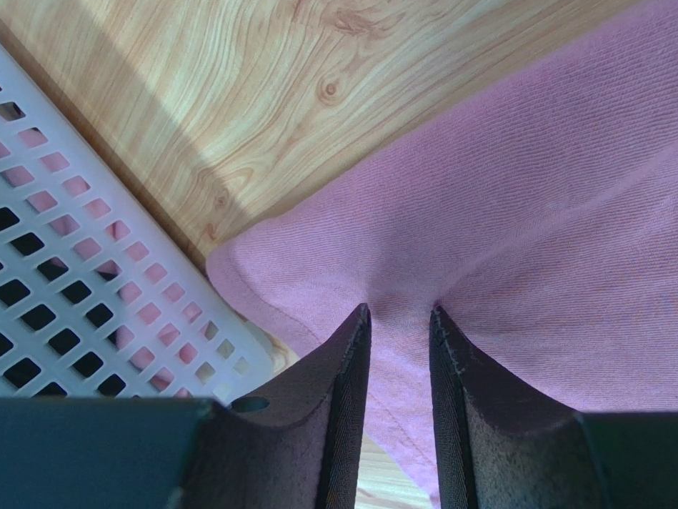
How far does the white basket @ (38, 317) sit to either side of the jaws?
11.2 centimetres left.

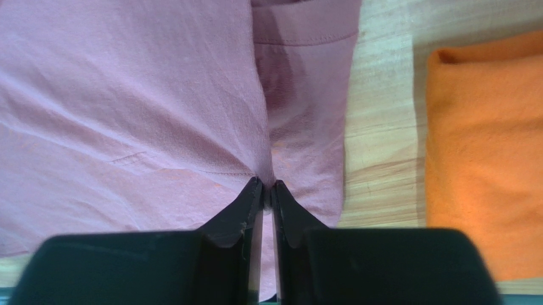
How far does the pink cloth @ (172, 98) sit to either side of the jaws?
6.3 centimetres left.

